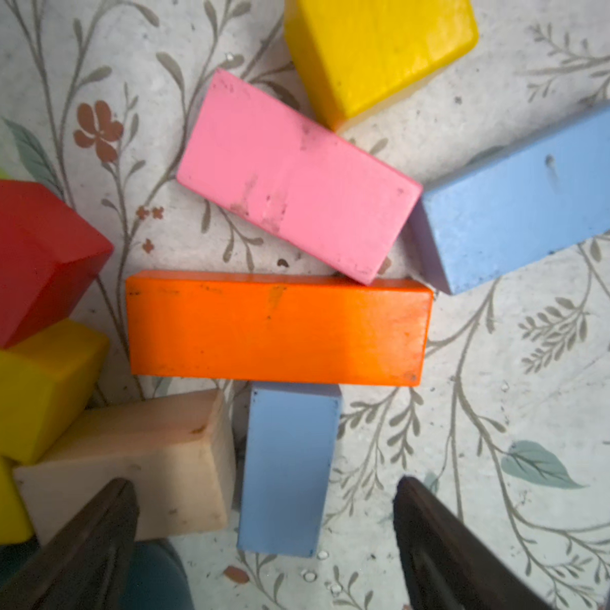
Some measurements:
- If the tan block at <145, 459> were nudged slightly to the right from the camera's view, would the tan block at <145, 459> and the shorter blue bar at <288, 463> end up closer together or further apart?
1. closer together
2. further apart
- 1.
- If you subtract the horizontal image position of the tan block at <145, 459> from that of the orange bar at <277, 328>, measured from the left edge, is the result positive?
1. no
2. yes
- 2.
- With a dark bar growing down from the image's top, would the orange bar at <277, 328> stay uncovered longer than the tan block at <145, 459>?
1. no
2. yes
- 1.
